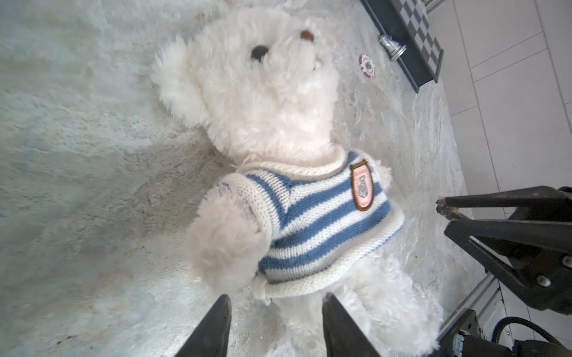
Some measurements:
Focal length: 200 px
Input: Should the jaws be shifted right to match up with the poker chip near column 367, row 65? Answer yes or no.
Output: Yes.
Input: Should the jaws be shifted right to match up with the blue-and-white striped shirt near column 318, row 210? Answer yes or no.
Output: Yes.
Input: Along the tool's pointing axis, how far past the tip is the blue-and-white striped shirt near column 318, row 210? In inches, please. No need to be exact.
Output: 2 in.
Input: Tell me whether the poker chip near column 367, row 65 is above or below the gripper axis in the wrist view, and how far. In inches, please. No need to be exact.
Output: Up 4 in.
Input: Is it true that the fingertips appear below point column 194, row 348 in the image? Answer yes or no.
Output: No.
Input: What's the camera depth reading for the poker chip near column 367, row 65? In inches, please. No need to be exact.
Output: 14 in.
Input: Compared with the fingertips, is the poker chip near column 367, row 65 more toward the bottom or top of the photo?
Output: Top.
